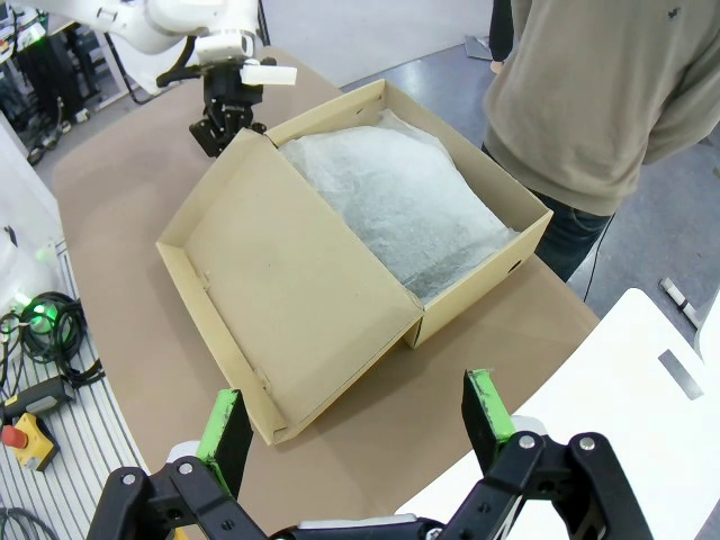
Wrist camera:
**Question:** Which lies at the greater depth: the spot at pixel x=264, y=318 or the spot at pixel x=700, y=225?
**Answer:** spot at pixel x=700, y=225

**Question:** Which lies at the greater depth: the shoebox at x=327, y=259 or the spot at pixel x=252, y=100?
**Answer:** spot at pixel x=252, y=100

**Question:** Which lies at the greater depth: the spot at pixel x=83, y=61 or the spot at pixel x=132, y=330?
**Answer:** spot at pixel x=83, y=61

